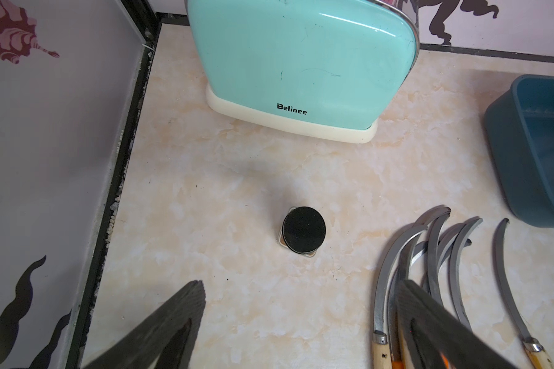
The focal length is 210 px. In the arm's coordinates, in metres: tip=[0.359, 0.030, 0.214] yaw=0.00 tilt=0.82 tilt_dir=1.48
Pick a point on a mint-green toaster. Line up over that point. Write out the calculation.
Mint-green toaster: at (307, 63)
Spot straight below the gripper: (284, 268)
Gap right in the picture ≈ 0.015 m
Gap up in the picture ≈ 0.192 m
Picture right, in the arm's axes = (cos(yaw), sin(yaw)) = (cos(0.00), sin(0.00)) = (1.000, 0.000)
Picture up, in the arm's axes = (-sin(yaw), cos(yaw)) = (0.000, 1.000)
Move = gap right * picture right + gap up * picture up = 0.015 * (1.000, 0.000) + 0.192 * (0.000, 1.000) = (0.015, 0.192) m
Goal = tip + move = (0.359, 0.030) + (0.015, 0.192) = (0.374, 0.222) m
Distance to move = sqrt(0.015^2 + 0.192^2) = 0.193 m
Lined up before moving (within 0.02 m)? 0.193 >= 0.02, so no
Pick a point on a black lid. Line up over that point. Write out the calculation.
Black lid: at (303, 228)
Spot straight below the gripper: (284, 268)
Gap right in the picture ≈ 0.014 m
Gap up in the picture ≈ 0.039 m
Picture right, in the arm's axes = (cos(yaw), sin(yaw)) = (cos(0.00), sin(0.00)) = (1.000, 0.000)
Picture up, in the arm's axes = (-sin(yaw), cos(yaw)) = (0.000, 1.000)
Move = gap right * picture right + gap up * picture up = 0.014 * (1.000, 0.000) + 0.039 * (0.000, 1.000) = (0.014, 0.039) m
Goal = tip + move = (0.359, 0.030) + (0.014, 0.039) = (0.373, 0.069) m
Distance to move = sqrt(0.014^2 + 0.039^2) = 0.041 m
Lined up before moving (within 0.02 m)? 0.041 >= 0.02, so no
